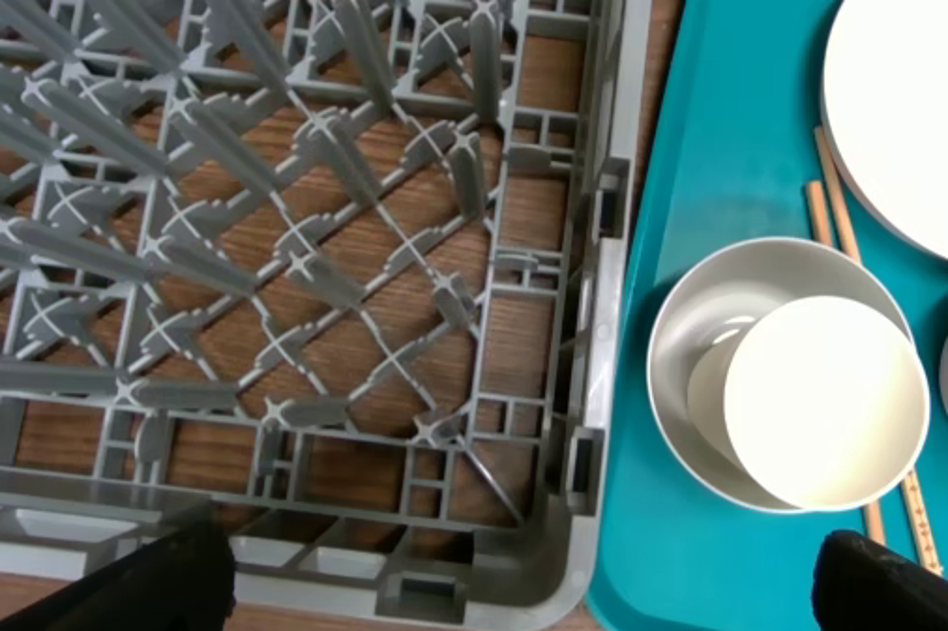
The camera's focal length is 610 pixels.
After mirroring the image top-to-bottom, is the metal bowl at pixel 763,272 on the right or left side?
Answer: Right
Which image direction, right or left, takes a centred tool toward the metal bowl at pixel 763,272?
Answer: Right
